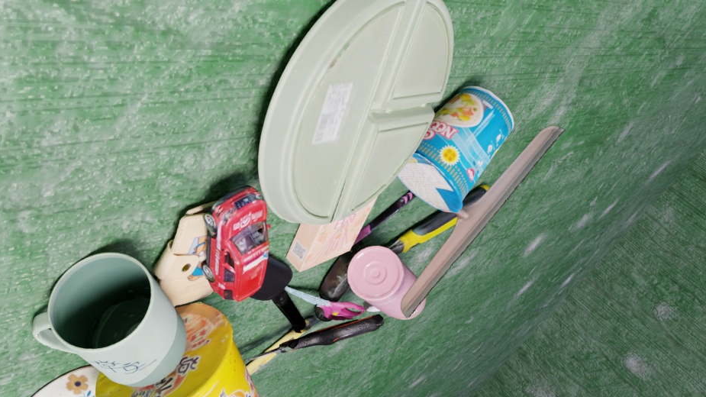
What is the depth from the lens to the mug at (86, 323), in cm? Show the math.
Edges: (56, 283), (185, 351)
True size across the line of sight ≈ 11.9 cm
Size in the image = √((185 − 56)² + (351 − 283)²) = 146 px
Focal length ≈ 700 px
Depth = focal length × true size ÷ size in the image = 700 × 11.9 ÷ 146 = 57.1 cm
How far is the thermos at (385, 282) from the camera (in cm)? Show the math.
Edges: (381, 246), (381, 312)
True size across the line of sight ≈ 8.4 cm
Size in the image = 312 − 246 = 66 px
Depth = focal length × true size ÷ size in the image = 700 × 8.4 ÷ 66 = 89.1 cm
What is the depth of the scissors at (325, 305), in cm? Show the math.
Edges: (285, 290), (364, 310)
True size across the line of sight ≈ 10.3 cm
Size in the image = √((364 − 285)² + (310 − 290)²) = 81 px
Depth = focal length × true size ÷ size in the image = 700 × 10.3 ÷ 81 = 89.0 cm
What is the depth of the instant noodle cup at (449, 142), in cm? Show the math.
Edges: (492, 92), (423, 200)
True size across the line of sight ≈ 13.8 cm
Size in the image = √((492 − 423)² + (200 − 92)²) = 128 px
Depth = focal length × true size ÷ size in the image = 700 × 13.8 ÷ 128 = 75.5 cm
